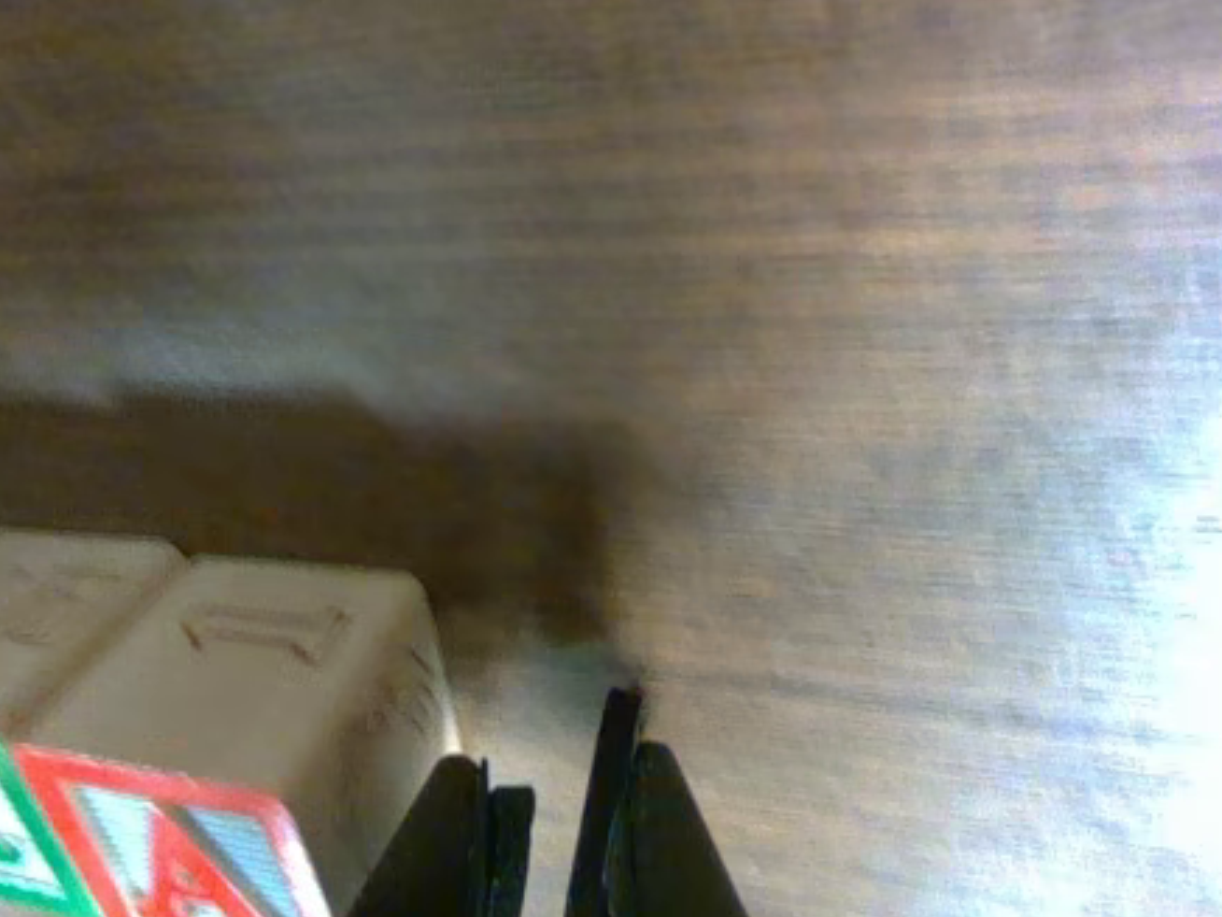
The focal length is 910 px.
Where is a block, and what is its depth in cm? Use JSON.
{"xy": [242, 738], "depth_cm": 8.0}
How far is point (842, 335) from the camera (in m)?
0.071
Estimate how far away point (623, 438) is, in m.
0.081
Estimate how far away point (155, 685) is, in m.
0.088
